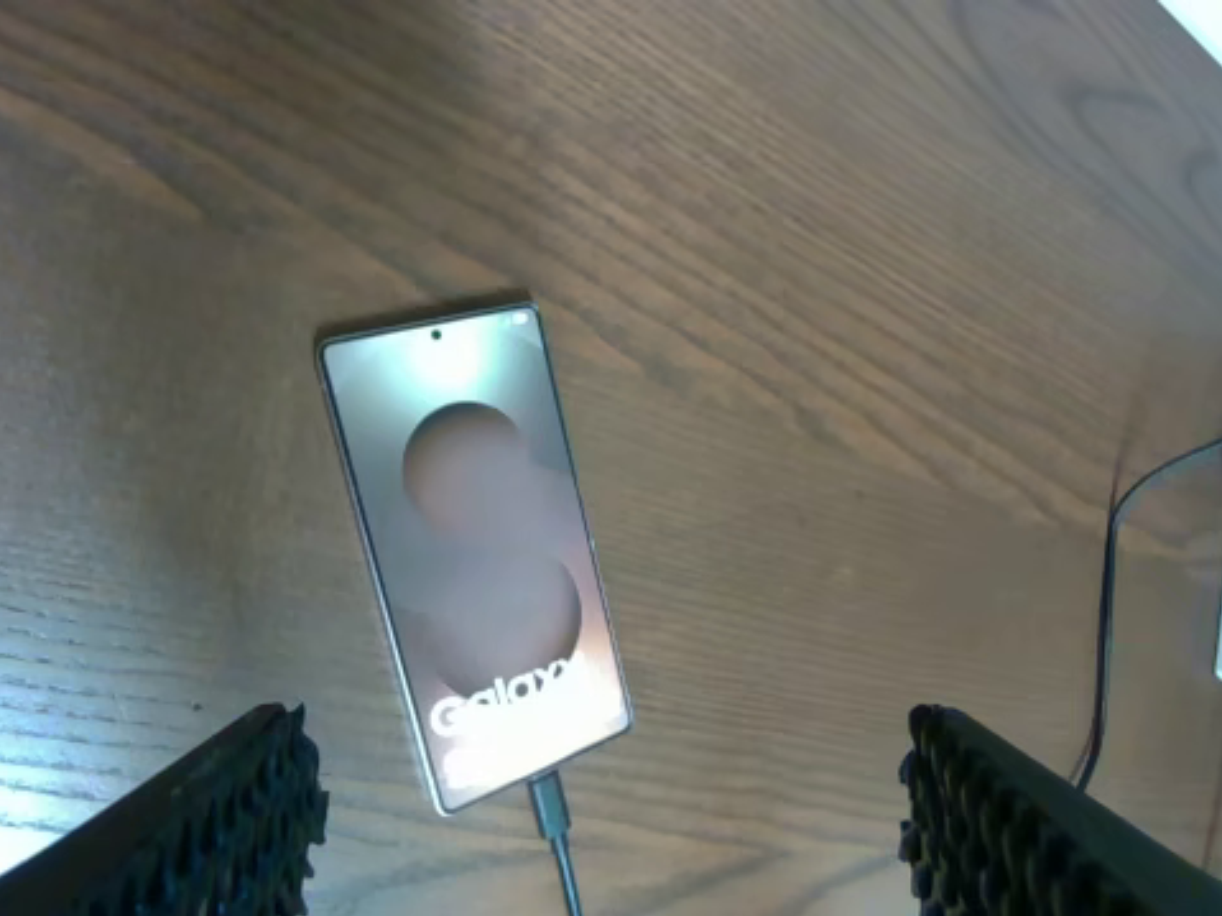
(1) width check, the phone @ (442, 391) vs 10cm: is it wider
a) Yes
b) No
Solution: b)
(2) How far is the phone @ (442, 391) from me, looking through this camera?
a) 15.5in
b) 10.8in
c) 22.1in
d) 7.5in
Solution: b)
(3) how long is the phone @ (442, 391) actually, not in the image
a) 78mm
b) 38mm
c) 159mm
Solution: c)
